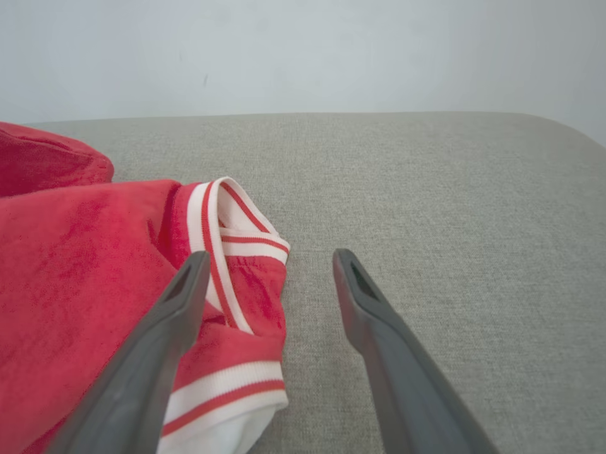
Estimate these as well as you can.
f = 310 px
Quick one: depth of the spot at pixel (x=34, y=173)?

Approximately 0.188m.

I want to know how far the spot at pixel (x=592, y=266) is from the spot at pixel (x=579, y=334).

Somewhere around 0.059m.

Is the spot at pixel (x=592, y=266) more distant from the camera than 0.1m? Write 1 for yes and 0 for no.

1

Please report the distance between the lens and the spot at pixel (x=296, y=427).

It's 0.122m away.

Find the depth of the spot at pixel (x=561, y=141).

The spot at pixel (x=561, y=141) sits about 0.340m away.

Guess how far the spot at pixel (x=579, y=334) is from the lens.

0.158m from the camera.

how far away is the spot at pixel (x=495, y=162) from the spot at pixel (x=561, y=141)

I get 0.121m.

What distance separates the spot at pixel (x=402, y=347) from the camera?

Depth: 0.073m.

